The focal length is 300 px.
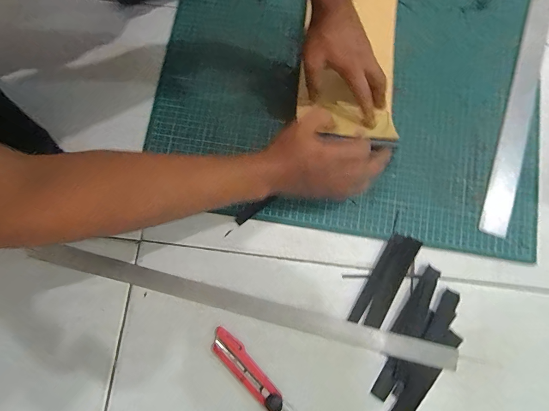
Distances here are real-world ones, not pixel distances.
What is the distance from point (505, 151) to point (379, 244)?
25.2 centimetres

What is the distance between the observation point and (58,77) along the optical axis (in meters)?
0.492

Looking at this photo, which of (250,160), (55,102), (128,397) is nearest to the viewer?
(250,160)

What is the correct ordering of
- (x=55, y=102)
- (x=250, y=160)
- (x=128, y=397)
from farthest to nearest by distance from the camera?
(x=55, y=102) → (x=128, y=397) → (x=250, y=160)

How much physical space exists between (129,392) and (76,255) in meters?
0.204

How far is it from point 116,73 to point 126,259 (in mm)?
312

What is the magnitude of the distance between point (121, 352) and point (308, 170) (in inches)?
13.78

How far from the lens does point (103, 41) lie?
517 mm

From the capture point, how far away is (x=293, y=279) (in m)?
0.433

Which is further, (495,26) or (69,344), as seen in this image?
(495,26)

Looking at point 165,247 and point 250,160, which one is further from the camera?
point 165,247

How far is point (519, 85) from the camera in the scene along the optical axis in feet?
1.609

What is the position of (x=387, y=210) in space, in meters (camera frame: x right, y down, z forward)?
(0.168, 0.008, 0.449)

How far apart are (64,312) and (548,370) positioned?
68.3cm

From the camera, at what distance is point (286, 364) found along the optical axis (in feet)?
1.338

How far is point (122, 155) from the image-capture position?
29.7cm

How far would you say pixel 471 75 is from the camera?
1.617 feet

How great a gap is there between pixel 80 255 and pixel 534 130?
28.37 inches

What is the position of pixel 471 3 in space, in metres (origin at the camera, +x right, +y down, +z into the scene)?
(0.337, -0.347, 0.515)

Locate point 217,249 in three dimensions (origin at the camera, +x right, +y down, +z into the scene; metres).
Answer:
(-0.084, 0.065, 0.443)

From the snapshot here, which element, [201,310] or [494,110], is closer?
[201,310]

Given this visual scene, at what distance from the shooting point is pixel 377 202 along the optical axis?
45.1 centimetres

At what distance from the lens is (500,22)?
50.9cm
